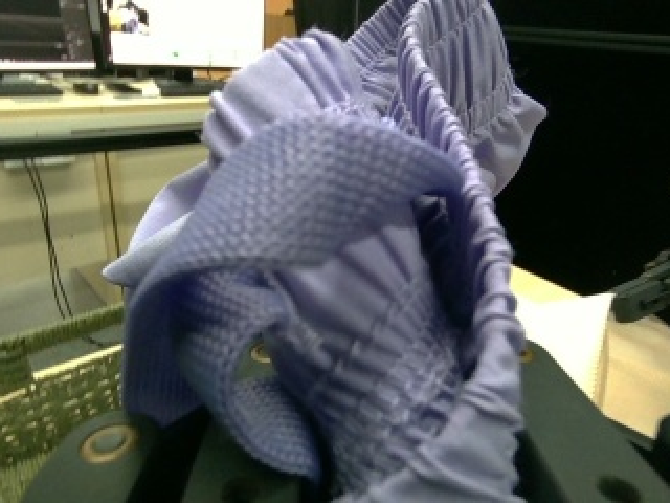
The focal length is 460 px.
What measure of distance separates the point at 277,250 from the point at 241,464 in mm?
29

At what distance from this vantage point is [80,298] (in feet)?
4.60

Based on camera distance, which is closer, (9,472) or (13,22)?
(9,472)

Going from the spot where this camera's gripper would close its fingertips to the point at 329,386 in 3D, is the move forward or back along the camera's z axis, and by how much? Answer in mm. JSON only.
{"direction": "back", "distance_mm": 52}

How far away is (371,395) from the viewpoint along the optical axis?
0.06m

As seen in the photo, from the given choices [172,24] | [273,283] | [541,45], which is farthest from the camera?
[172,24]

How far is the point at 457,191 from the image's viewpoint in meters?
0.07

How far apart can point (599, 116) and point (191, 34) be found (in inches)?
54.15

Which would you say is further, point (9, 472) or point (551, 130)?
point (551, 130)

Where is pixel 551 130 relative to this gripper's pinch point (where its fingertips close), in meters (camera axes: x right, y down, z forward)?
(0.595, -0.343, 1.162)

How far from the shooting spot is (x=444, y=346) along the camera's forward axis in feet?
0.21

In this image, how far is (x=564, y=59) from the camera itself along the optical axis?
120.7 centimetres

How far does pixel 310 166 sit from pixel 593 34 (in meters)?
1.38

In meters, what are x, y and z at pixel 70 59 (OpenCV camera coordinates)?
(-0.861, -0.623, 1.443)

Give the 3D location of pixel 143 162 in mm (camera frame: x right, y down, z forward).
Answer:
(-619, -287, 1448)

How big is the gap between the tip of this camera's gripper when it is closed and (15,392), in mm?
361

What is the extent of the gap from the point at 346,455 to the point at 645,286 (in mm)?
392

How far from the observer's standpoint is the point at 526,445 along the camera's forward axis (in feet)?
0.20

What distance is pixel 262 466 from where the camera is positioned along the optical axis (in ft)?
0.20

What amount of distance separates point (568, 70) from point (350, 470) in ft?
4.57

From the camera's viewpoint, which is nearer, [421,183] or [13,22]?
[421,183]

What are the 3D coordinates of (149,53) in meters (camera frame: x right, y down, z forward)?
(-0.655, -0.699, 1.579)

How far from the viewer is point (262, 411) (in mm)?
62

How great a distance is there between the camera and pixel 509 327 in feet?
0.21

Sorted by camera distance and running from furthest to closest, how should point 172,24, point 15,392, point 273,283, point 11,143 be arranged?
point 172,24, point 11,143, point 15,392, point 273,283

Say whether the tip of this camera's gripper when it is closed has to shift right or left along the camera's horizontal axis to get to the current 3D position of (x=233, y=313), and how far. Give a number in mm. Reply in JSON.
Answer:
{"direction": "left", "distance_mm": 20}
